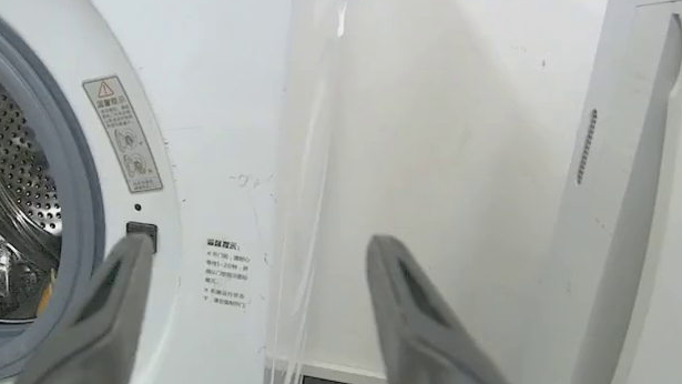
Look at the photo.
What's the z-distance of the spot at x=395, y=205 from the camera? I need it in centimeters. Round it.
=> 88 centimeters
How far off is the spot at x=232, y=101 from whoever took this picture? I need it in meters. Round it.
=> 0.32 meters
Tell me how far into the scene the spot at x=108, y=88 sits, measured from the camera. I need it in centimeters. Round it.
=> 35 centimeters
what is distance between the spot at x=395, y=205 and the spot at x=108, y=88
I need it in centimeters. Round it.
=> 59 centimeters
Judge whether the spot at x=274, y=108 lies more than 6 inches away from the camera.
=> Yes
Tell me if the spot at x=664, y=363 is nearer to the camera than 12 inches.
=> No
